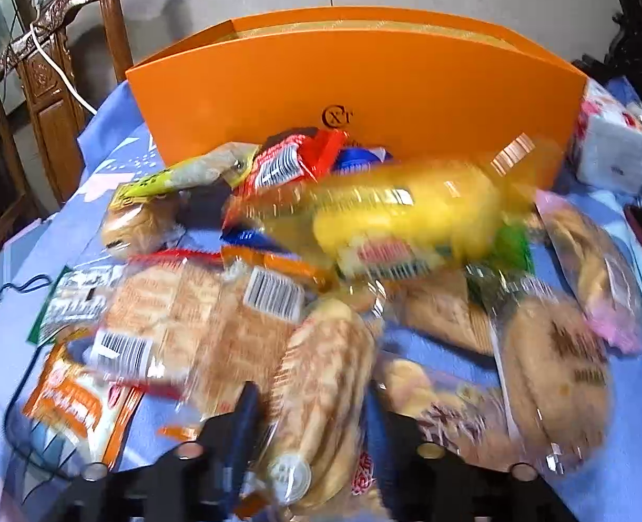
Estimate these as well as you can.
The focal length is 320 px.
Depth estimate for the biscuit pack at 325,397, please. 0.098 m
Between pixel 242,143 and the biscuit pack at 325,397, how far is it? 0.188 m
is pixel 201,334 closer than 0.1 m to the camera no
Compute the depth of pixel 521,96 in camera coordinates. 0.161 m
